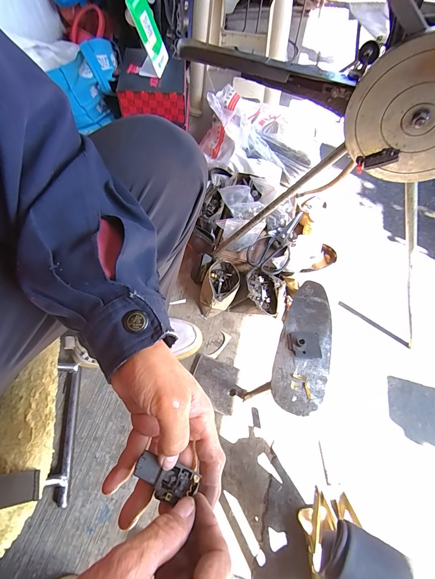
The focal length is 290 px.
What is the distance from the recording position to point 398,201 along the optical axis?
0.82m

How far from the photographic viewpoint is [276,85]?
0.40 m

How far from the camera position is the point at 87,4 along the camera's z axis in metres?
0.76

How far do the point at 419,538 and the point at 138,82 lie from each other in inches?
41.32

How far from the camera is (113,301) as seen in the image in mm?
242

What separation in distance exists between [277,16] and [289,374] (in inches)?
34.72

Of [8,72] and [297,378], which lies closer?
[8,72]

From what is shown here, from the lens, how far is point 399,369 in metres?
0.62

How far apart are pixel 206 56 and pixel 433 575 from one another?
0.87m

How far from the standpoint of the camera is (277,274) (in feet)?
2.12

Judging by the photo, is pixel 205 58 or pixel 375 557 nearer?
pixel 375 557

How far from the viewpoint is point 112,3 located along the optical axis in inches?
28.89

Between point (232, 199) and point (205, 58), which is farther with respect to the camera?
point (232, 199)

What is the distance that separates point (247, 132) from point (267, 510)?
0.83 meters

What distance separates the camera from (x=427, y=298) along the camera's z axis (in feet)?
2.29

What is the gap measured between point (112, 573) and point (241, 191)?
0.63 metres

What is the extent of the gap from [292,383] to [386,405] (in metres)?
0.43

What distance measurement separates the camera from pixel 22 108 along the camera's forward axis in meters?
0.21

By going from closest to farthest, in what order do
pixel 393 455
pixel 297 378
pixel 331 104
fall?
pixel 297 378 → pixel 331 104 → pixel 393 455

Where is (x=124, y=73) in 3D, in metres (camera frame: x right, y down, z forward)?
(-0.216, -0.505, 0.686)

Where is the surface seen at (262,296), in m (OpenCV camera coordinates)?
(0.100, 0.015, 0.654)

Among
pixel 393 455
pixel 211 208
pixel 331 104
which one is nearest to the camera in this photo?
pixel 331 104

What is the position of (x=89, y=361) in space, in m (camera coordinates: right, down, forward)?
(-0.240, 0.135, 0.551)
